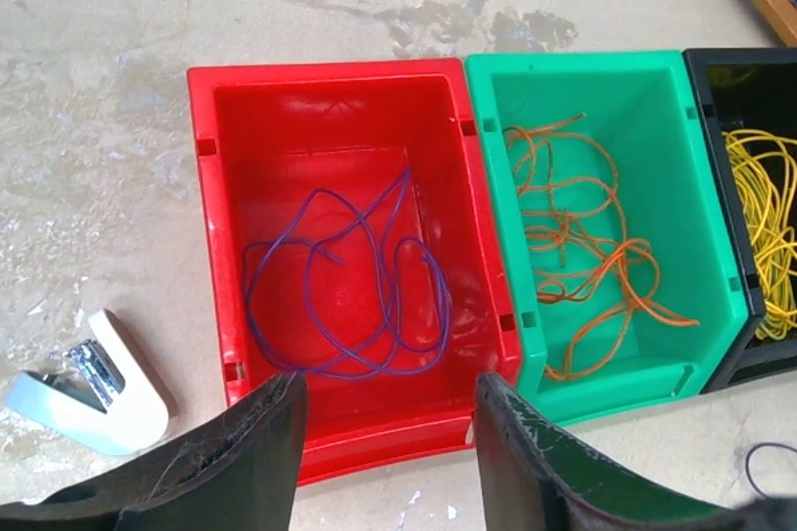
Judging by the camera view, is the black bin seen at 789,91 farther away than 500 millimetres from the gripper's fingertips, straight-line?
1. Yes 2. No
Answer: 2. No
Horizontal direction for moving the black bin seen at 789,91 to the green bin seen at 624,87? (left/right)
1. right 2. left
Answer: 2. left
